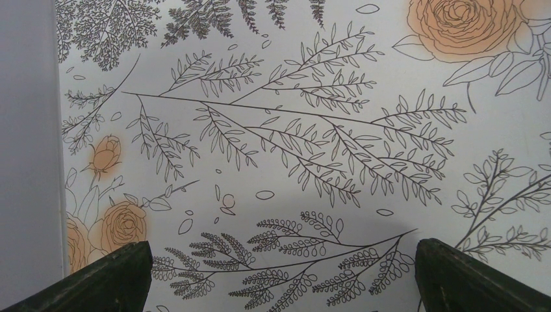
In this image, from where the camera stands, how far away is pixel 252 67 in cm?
12.9

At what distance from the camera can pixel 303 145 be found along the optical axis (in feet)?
0.38

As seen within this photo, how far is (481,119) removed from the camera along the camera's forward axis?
0.10 metres

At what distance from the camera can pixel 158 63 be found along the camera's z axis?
0.473ft

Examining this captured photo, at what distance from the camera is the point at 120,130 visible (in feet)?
0.47

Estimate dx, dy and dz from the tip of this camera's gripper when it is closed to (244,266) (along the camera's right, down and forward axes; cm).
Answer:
(-1.5, 1.1, 1.9)

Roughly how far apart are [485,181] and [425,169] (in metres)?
0.02

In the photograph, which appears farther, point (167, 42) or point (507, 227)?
point (167, 42)

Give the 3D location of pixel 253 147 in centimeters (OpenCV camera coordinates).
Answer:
(-1.0, -0.3, 12.2)

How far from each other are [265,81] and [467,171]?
3.41 inches

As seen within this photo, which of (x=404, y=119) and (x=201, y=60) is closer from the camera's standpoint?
(x=404, y=119)

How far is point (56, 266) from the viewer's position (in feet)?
0.46

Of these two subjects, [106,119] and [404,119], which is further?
[106,119]

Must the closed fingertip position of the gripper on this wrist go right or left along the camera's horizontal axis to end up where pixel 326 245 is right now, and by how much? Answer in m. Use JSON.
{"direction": "right", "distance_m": 0.017}

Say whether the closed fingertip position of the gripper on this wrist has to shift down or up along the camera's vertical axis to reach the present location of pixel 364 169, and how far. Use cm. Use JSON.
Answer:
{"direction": "up", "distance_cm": 2.9}

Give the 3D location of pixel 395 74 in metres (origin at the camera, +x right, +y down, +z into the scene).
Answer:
(0.047, -0.032, 0.111)

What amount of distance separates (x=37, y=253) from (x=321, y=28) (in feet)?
0.59

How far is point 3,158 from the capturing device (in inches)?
6.44

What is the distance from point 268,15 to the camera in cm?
13.2

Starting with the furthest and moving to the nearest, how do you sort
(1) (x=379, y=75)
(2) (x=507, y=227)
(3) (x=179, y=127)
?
(3) (x=179, y=127) → (1) (x=379, y=75) → (2) (x=507, y=227)

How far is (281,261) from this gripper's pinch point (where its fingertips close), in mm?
17

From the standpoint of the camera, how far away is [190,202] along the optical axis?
0.13 m

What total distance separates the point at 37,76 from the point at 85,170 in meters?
0.07

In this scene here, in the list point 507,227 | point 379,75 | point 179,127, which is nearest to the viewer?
point 507,227

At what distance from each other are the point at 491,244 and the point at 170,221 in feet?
0.41

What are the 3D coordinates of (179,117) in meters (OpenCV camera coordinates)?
(-0.047, -0.018, 0.135)

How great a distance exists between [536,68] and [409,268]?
0.08 meters
